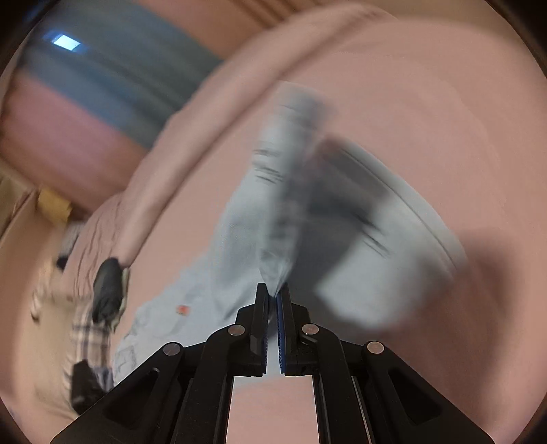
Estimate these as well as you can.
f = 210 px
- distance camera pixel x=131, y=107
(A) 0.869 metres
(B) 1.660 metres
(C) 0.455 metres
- A
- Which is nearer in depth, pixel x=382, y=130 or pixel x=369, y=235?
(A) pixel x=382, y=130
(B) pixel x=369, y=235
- B
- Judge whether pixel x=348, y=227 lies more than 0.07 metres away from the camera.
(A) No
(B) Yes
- B
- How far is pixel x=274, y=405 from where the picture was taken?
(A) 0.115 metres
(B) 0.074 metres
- A
